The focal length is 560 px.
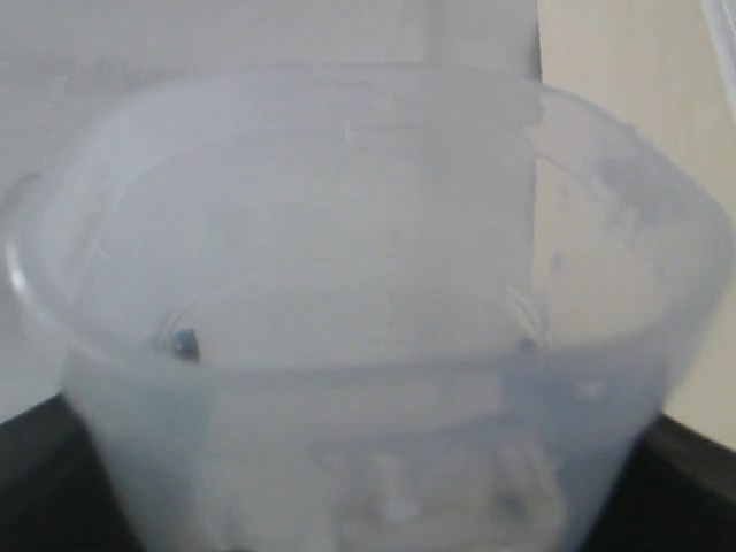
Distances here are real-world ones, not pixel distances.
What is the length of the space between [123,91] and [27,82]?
0.252 ft

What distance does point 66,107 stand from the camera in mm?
474

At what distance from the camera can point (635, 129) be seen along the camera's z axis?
387 millimetres

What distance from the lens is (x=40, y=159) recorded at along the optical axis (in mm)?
450

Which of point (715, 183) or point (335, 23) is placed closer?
point (715, 183)

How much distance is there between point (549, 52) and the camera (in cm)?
55.1

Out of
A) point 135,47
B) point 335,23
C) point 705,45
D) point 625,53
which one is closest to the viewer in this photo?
point 705,45

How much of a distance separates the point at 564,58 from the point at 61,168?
434 millimetres

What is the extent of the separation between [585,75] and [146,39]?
0.383 m

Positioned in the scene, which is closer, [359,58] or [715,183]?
[715,183]

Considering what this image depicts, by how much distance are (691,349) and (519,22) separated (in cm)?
41.9

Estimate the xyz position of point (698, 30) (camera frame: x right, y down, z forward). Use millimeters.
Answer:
(195, -129, 334)

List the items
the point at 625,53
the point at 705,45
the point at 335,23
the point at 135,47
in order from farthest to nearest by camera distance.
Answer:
the point at 335,23
the point at 135,47
the point at 625,53
the point at 705,45

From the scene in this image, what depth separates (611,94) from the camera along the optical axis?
42.3cm

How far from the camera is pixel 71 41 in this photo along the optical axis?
1.646 feet

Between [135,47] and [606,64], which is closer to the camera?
[606,64]

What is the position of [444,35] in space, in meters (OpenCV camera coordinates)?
(0.080, -0.217, 0.575)

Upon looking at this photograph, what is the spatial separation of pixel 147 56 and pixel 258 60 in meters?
0.096

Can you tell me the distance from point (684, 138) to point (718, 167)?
3.7 centimetres

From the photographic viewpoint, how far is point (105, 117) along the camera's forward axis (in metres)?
0.471

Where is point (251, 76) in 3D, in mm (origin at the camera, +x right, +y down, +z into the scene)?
(-102, -156, 509)

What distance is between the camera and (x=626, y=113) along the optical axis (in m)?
0.401

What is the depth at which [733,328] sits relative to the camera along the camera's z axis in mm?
279
